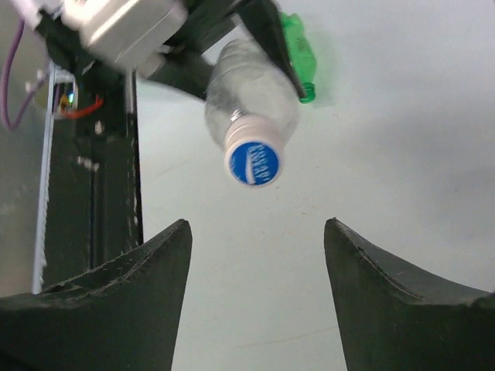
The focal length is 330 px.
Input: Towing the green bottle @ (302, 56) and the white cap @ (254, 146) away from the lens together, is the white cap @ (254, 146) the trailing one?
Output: yes
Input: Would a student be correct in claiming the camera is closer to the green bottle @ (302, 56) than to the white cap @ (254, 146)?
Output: no
